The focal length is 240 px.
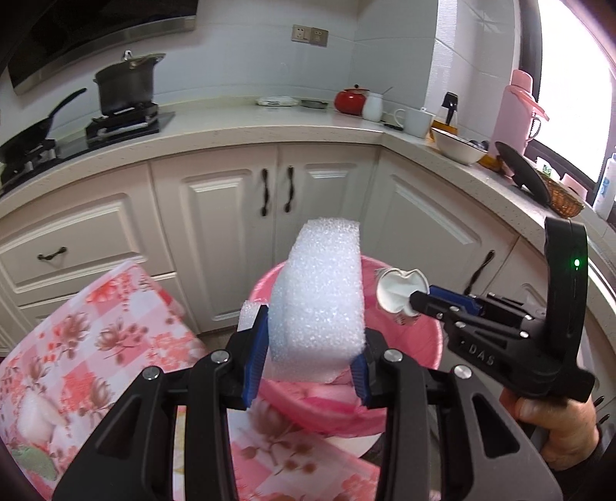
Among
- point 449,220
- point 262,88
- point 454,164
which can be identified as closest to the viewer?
point 454,164

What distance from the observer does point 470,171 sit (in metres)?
0.386

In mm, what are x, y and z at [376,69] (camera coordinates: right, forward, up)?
(300, 762, 790)

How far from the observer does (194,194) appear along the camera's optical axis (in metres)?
0.487

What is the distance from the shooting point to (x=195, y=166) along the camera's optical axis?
17.61 inches

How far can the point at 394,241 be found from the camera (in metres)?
0.659

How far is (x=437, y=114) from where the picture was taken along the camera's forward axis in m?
0.581

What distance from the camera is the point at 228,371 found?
2.86 inches

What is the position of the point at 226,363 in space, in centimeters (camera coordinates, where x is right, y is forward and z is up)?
(-2.8, 7.3, -3.8)

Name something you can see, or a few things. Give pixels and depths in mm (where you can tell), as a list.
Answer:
- cup (400, 289): 206 mm
- pink floral cloth (96, 347)
- thick white foam block (318, 293): 86 mm
- pink-lined trash bin (427, 343): 256 mm

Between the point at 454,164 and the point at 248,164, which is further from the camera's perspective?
the point at 248,164

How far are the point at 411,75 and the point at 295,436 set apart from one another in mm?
1026

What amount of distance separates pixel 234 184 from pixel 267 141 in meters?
0.129

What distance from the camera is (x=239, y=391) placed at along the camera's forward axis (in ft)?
0.213

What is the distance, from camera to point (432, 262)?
0.533 m

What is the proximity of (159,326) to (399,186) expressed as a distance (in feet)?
2.046

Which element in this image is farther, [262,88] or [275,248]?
[262,88]

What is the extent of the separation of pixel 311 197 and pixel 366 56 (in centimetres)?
80.2
